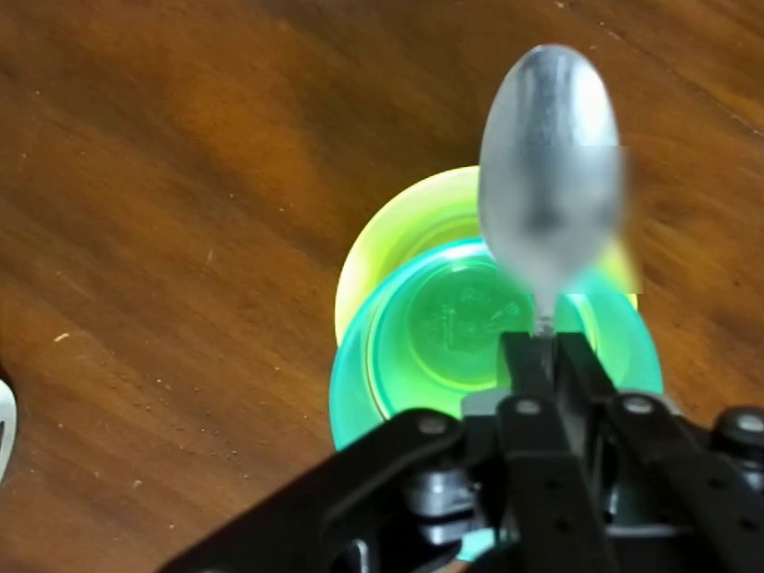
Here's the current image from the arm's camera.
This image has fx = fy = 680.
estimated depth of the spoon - 157 millimeters
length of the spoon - 69 millimeters
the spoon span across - 34 millimeters
